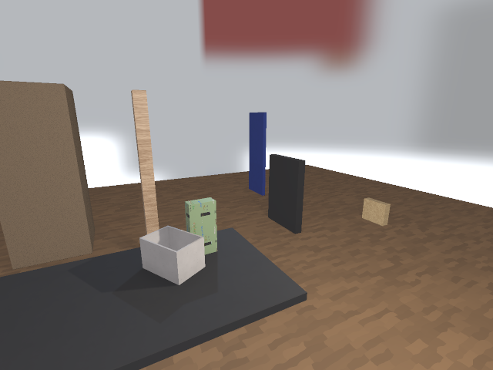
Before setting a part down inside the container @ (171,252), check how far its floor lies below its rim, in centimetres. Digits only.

10.6

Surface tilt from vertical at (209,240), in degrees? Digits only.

0

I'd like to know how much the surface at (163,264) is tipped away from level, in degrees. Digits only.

90

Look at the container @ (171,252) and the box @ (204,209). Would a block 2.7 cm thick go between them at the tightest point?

no

